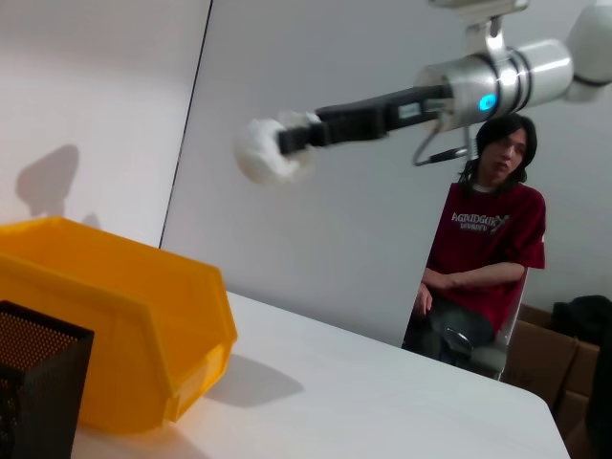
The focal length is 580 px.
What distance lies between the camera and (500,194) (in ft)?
7.430

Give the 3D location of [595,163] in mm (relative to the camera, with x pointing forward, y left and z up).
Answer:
(2705, -1358, 313)

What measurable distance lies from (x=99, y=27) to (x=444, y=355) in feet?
5.866

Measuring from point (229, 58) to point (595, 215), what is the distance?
241.2 centimetres

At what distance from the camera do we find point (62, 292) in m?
0.450

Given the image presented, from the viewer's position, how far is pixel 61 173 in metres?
0.608

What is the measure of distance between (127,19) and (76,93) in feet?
0.366

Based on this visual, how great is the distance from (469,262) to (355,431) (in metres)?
1.856

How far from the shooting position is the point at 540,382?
2.649m

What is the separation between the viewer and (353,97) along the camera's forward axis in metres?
0.836

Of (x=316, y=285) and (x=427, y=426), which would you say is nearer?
(x=427, y=426)

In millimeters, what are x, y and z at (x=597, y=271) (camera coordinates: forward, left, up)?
(2793, -1411, -186)

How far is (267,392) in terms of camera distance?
615 mm

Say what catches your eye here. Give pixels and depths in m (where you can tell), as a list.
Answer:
- seated person (483, 259): 2.303 m
- white paper ball (270, 151)
- yellow trash can (115, 324): 0.446 m

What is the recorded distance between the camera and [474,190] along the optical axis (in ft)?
7.541

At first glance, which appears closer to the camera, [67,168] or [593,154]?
[67,168]

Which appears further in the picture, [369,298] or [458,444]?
[369,298]

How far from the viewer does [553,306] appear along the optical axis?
9.329ft
